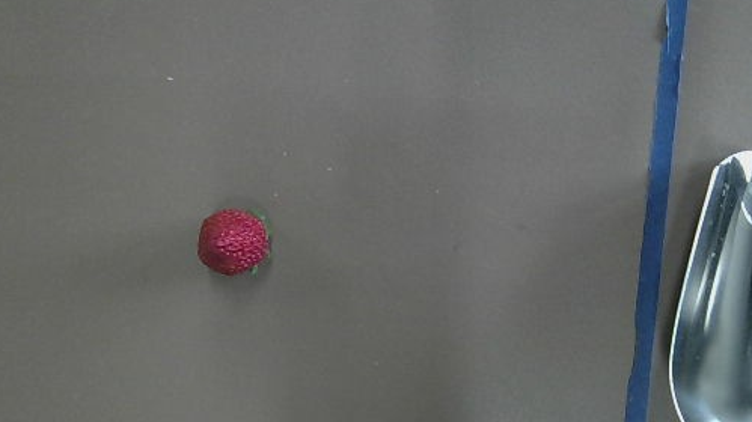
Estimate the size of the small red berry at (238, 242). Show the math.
Actual span: about 3.1 cm
Endpoints: (199, 242), (269, 242)
Span in pixels = 269 - 199 = 70 px
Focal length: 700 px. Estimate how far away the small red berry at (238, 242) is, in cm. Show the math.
Depth = focal length * actual span / span in pixels = 700 * 3.1 / 70 = 31.0 cm
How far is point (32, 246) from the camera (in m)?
0.351
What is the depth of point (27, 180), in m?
0.350
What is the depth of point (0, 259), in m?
0.353
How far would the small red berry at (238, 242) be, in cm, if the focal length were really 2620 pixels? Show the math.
Depth = focal length * actual span / span in pixels = 2620 * 3.1 / 70 = 116.0 cm
